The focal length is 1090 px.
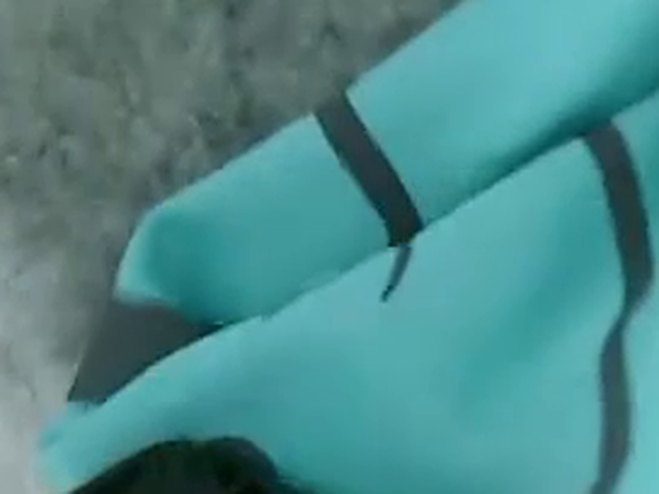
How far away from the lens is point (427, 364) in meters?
0.12

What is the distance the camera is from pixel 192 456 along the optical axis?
122 mm

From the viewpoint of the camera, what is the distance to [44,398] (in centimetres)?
13.9

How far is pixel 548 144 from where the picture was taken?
0.385ft

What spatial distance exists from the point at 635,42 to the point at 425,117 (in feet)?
0.07

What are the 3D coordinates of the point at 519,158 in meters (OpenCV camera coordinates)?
(0.020, -0.009, 0.118)

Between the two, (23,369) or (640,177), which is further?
(23,369)

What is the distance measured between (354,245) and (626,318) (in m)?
0.03

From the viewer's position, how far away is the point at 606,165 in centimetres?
11.5

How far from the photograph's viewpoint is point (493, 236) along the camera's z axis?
0.382 feet

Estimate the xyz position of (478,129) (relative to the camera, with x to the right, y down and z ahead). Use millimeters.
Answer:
(16, -13, 121)

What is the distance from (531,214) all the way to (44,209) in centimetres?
5.9

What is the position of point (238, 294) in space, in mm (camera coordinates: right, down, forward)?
(-10, 5, 123)

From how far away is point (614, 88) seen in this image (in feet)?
0.39

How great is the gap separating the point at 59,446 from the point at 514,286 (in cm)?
5.5

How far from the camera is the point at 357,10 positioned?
0.427 feet

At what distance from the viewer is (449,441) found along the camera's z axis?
0.12 m
